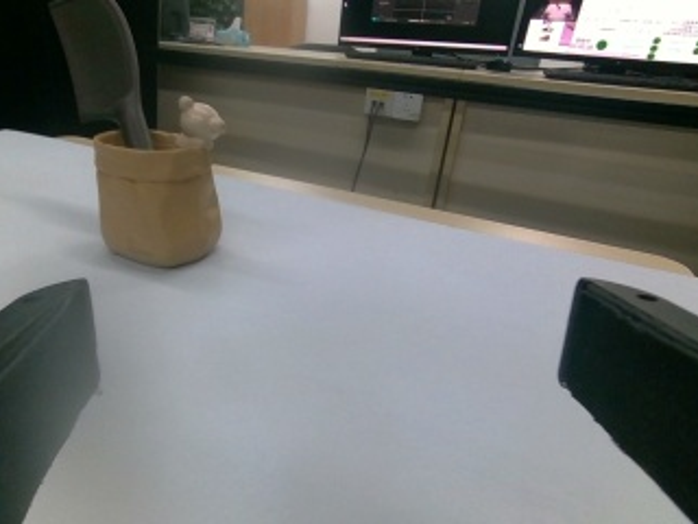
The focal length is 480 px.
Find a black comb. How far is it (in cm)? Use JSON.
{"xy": [99, 62], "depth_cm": 34.2}
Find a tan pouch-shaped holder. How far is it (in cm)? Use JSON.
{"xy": [155, 201], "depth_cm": 29.7}
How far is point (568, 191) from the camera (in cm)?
132.9
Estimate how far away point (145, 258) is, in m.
0.314
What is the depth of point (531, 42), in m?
1.499
